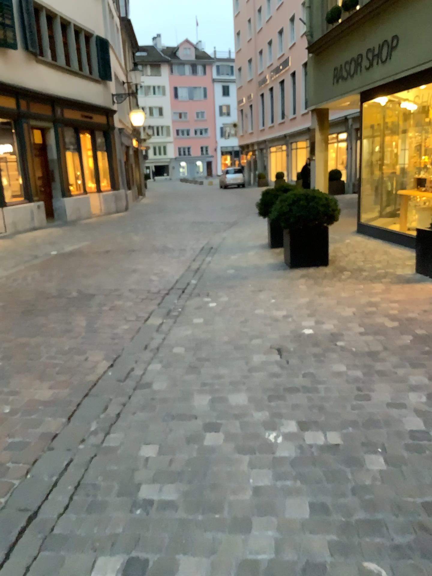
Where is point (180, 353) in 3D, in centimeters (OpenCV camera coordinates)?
(-25, 52, 350)

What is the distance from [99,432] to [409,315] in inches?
105

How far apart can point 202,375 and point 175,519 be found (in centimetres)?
131

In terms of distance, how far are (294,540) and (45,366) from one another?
223 cm

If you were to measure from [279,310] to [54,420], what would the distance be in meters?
2.31

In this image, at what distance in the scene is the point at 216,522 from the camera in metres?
1.79

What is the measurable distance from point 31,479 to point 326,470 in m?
1.28

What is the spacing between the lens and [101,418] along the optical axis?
261 cm

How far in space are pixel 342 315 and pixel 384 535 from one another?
8.28ft

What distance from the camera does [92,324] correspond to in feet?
13.8

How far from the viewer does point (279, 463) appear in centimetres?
212

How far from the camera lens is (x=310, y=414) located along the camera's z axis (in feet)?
8.26

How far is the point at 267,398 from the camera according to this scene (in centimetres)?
273

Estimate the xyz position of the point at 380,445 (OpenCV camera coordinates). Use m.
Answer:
(0.75, 0.75, 2.19)

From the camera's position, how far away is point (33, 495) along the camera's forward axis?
202cm

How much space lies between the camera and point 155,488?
200 cm

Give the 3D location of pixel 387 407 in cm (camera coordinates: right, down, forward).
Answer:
(90, 66, 253)

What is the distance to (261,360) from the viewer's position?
3281mm
